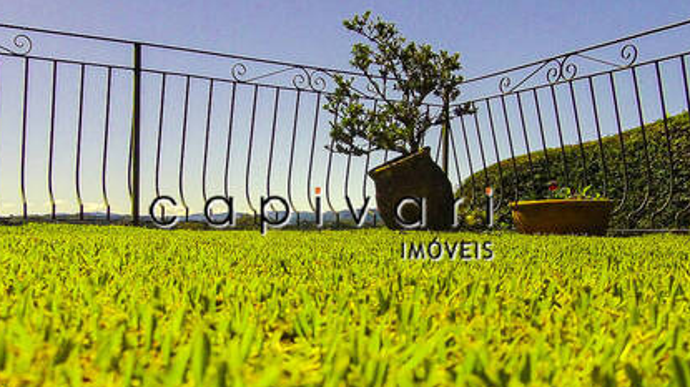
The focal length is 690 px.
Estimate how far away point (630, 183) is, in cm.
419.1
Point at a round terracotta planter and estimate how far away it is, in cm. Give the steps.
Position in the image: (562, 216)
Edge pixels: (512, 216), (609, 216)
Apparent span = 609 - 512 = 97 px
True span: about 43.7 cm
Distance from the camera = focal length * true span / apparent span = 690 * 43.7 / 97 = 310.9 cm
